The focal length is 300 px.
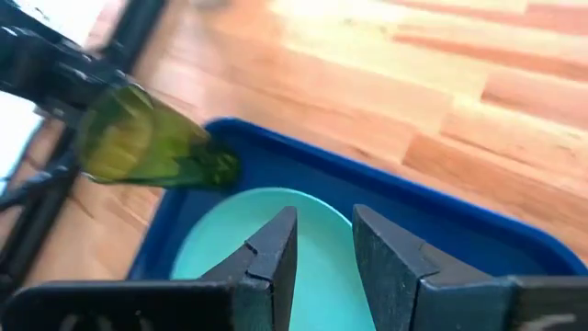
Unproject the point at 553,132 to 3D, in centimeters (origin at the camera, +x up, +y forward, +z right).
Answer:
(3.2, 27.7, 23.9)

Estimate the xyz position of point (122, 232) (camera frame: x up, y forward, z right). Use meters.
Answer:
(-0.098, 0.447, -0.267)

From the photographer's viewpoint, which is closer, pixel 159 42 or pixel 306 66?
pixel 306 66

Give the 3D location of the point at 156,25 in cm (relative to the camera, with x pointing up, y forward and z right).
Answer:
(24.9, 51.9, -25.1)

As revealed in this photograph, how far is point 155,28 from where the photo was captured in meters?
0.519

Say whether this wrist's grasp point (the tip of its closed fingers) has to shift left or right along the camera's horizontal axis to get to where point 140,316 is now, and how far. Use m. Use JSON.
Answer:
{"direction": "left", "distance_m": 0.030}

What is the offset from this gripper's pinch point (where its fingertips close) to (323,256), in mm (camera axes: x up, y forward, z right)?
(-78, 214, 16)

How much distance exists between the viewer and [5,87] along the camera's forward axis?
367mm

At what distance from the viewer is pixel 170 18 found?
510 mm

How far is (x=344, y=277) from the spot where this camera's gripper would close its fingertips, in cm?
22.5

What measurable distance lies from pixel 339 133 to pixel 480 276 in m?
0.302

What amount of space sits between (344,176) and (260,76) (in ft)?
0.622

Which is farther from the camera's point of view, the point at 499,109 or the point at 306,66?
the point at 306,66

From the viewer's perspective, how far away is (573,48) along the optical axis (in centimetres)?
28.5

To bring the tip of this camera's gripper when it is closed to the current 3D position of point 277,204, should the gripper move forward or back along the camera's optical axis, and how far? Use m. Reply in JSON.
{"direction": "forward", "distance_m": 0.223}

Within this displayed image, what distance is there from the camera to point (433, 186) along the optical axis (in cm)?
30.6

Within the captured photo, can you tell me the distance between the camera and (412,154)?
32.0cm

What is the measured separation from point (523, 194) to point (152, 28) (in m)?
0.592

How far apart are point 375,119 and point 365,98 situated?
1.17 inches

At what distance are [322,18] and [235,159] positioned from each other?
22.0cm

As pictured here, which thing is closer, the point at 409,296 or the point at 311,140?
the point at 409,296

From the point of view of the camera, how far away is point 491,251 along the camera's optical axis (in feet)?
0.903

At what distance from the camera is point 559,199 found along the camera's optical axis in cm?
26.5

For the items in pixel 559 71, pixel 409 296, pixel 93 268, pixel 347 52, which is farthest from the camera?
pixel 93 268

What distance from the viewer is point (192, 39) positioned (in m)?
0.480

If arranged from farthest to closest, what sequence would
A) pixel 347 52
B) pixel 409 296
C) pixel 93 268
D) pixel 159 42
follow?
pixel 159 42, pixel 93 268, pixel 347 52, pixel 409 296

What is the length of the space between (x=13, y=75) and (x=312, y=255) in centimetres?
42.8
